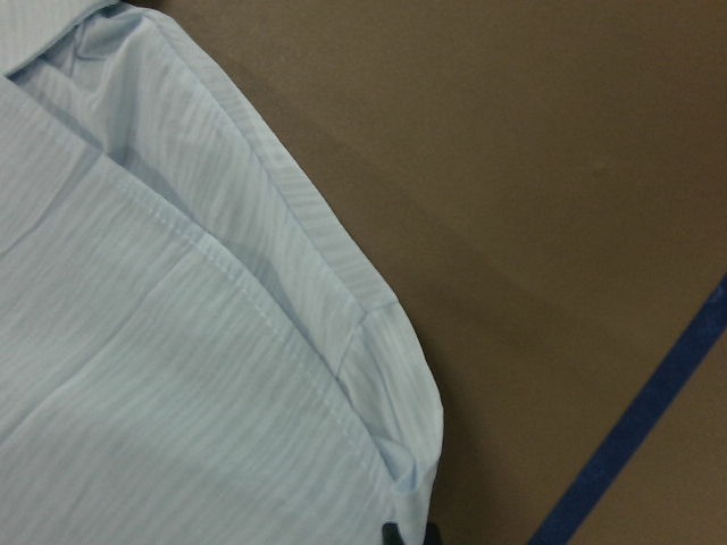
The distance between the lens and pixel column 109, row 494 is 19cm.
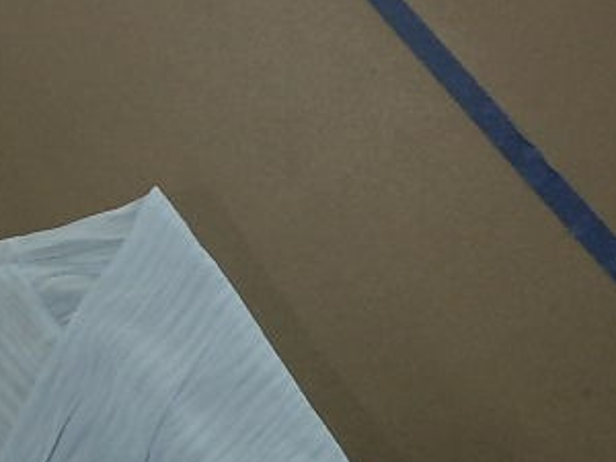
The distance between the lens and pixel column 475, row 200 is 32cm.
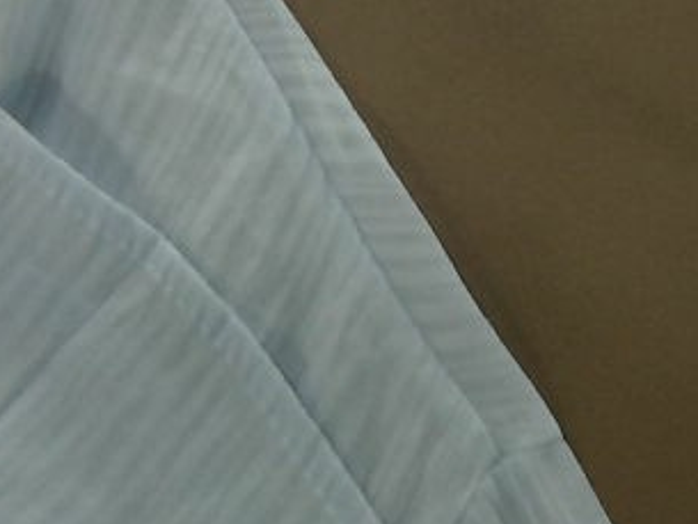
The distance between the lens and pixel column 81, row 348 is 21cm.
